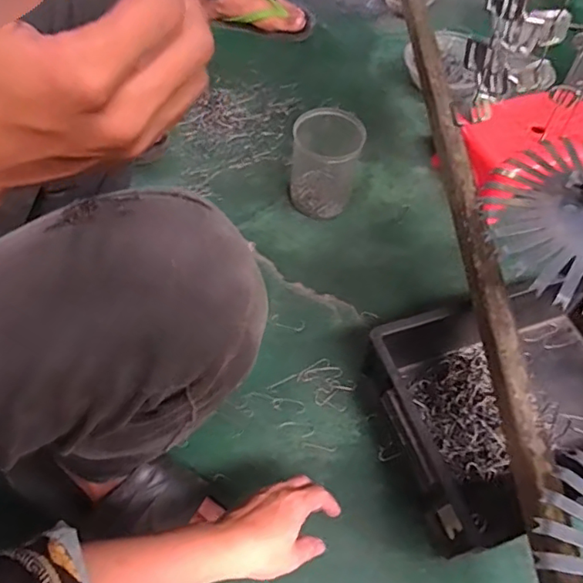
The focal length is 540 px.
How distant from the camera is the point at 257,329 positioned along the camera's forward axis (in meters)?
0.27

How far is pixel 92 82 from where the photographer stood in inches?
7.90

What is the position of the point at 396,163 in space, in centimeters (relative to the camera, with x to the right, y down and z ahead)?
(18.1, -21.9, 93.0)

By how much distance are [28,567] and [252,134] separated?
77.7 cm

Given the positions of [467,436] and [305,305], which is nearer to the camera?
[467,436]

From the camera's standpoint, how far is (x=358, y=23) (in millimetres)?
1163

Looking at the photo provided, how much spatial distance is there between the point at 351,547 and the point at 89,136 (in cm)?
54.2

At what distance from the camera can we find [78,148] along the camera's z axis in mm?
226

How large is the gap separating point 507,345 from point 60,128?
1.581ft

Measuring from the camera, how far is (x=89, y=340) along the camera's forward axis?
0.767ft

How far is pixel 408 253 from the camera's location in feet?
2.73

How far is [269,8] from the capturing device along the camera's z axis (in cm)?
108.7

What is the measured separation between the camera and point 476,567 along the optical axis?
597mm

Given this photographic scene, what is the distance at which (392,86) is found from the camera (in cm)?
103.8

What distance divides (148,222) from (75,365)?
0.07m

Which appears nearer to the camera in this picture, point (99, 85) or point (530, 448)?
point (99, 85)

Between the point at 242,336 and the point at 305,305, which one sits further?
the point at 305,305

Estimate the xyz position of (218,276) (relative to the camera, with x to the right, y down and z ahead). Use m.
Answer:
(-0.033, -0.007, 0.248)

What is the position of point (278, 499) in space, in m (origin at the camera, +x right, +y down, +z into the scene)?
(-0.012, 0.183, 0.477)

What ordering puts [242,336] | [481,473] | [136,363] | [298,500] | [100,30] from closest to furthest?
1. [100,30]
2. [136,363]
3. [242,336]
4. [298,500]
5. [481,473]

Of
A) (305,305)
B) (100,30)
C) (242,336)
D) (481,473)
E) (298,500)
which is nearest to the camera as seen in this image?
(100,30)

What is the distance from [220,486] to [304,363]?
19.7cm

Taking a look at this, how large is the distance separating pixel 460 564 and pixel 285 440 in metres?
0.23
